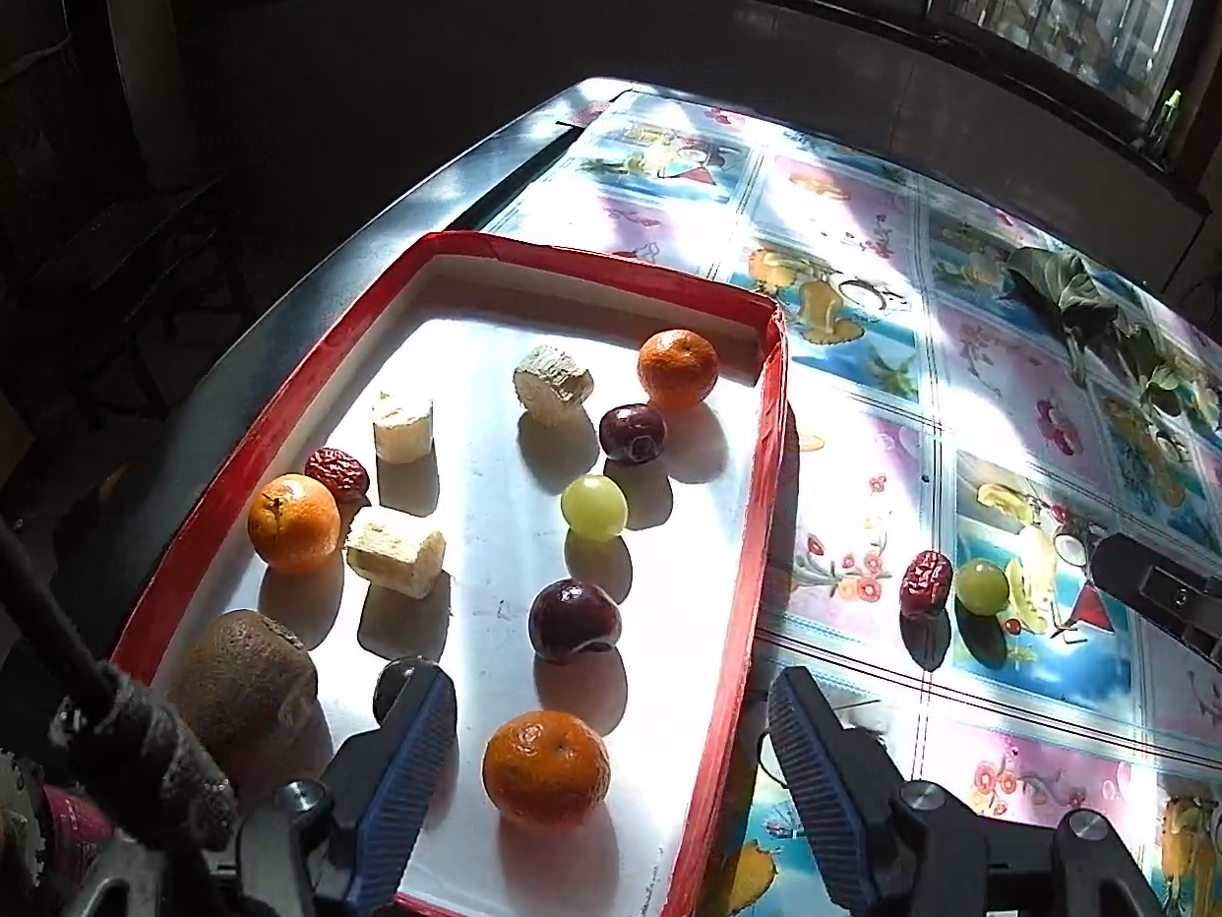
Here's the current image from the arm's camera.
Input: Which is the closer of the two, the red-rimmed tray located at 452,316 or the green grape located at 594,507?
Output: The green grape
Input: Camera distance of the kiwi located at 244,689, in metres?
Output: 0.149m
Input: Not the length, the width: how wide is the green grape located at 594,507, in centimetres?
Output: 2.3cm
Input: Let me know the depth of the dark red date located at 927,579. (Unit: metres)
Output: 0.217m
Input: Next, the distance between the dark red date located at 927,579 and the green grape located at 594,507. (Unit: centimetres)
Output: 13.4cm
